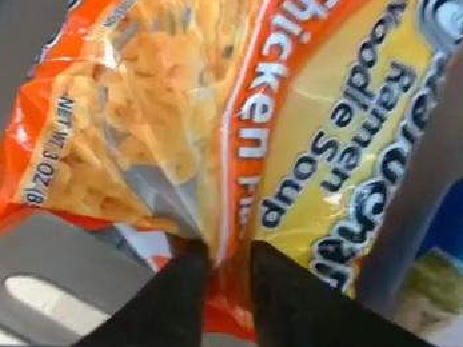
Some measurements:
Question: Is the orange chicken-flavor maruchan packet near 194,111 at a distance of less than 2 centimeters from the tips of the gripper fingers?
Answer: no

